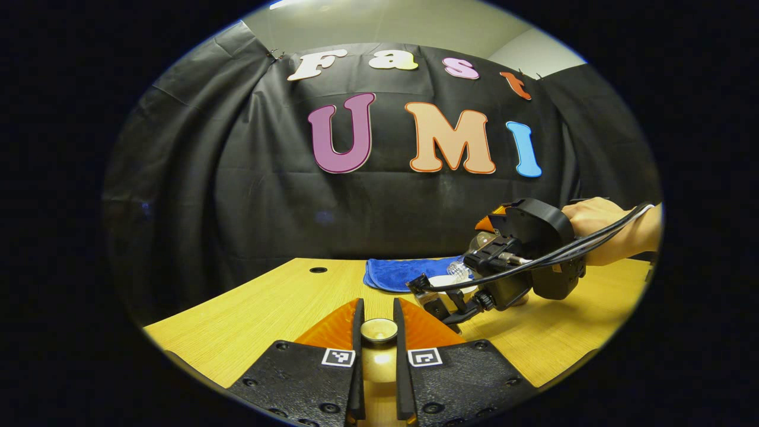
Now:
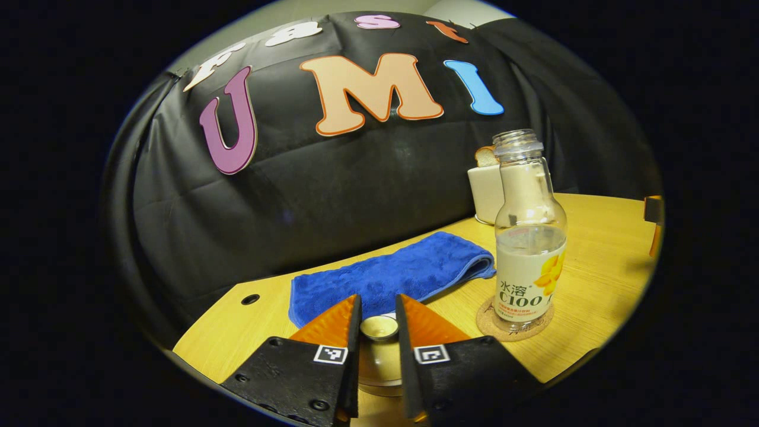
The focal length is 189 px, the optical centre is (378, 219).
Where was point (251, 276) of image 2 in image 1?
[311, 254]
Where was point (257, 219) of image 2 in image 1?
[343, 213]
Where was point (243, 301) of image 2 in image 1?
[311, 270]
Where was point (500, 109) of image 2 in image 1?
[539, 172]
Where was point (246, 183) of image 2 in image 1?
[342, 184]
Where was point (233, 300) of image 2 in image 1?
[300, 267]
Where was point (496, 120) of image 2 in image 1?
[532, 182]
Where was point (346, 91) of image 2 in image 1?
[434, 139]
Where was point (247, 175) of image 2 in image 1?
[345, 178]
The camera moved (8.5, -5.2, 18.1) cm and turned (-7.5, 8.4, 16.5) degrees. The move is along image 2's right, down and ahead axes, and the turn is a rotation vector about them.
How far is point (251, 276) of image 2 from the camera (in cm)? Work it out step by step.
Same point in image 1: (311, 254)
Lens distortion: too large to triangulate
Depth by eye ≈ 42.9 cm
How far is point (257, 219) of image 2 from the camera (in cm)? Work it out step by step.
Same point in image 1: (343, 213)
Lens distortion: too large to triangulate
Depth by eye ≈ 40.5 cm
